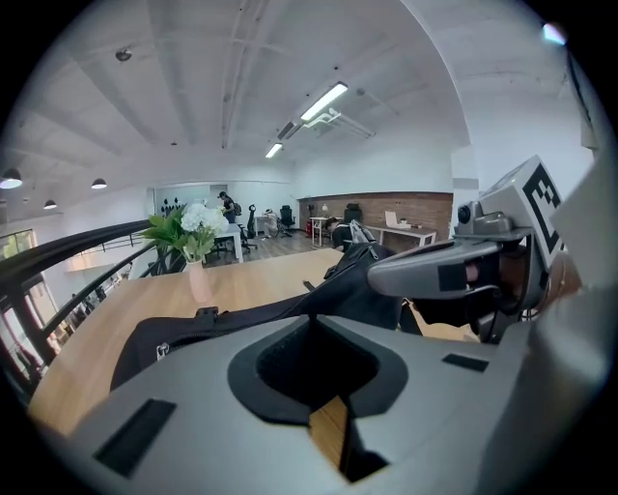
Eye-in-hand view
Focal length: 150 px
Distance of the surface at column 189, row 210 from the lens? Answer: 29.2 centimetres or so.
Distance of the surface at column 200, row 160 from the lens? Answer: 407.9 centimetres or so.
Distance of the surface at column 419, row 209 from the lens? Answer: 229.9 centimetres or so.
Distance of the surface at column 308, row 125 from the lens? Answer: 250.2 centimetres or so.
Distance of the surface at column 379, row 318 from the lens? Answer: 20.0 centimetres or so.
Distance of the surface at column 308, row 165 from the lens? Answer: 480.2 centimetres or so.
